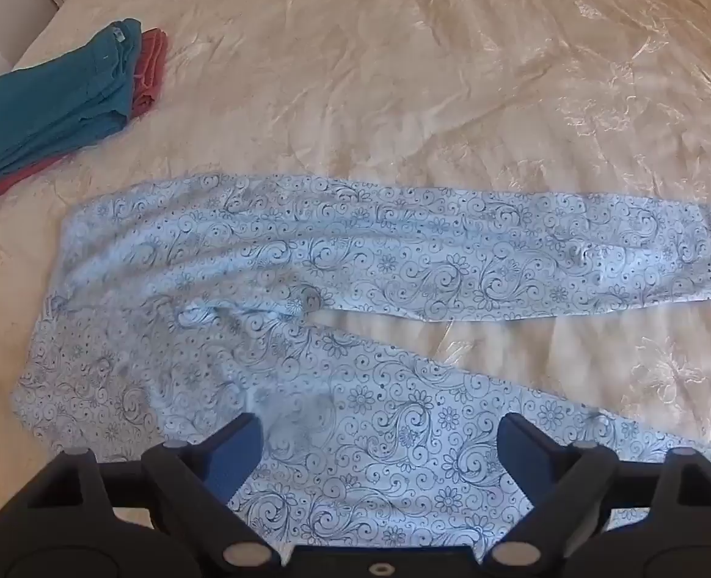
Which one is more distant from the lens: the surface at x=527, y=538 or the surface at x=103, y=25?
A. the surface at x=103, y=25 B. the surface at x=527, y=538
A.
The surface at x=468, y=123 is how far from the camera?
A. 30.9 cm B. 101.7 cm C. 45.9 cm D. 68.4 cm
C.
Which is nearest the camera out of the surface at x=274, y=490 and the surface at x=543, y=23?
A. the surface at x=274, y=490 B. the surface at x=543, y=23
A.
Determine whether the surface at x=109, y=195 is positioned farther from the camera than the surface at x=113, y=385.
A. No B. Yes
B.
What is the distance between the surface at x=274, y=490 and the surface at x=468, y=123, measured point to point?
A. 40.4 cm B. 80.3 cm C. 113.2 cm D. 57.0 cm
A.
